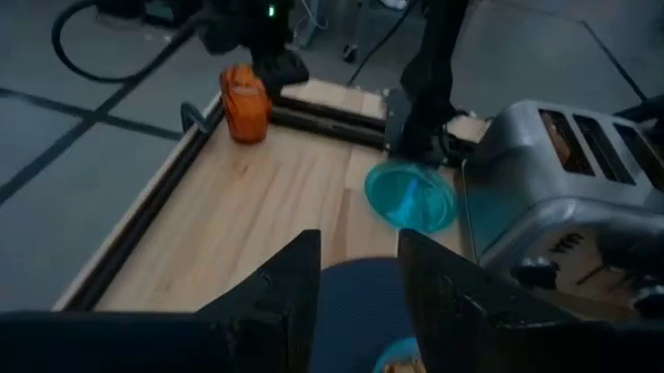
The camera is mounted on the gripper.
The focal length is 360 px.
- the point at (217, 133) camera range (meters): 0.645
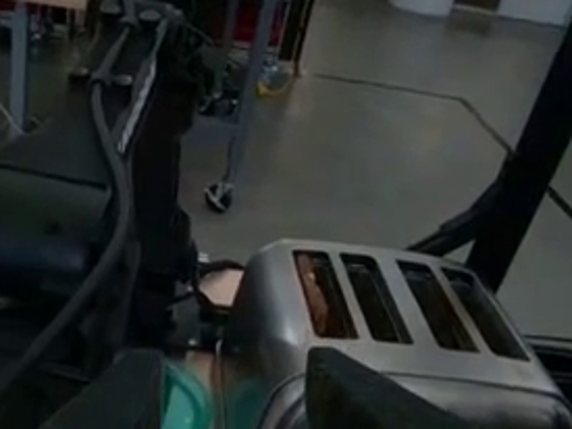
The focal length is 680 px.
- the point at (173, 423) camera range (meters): 0.676
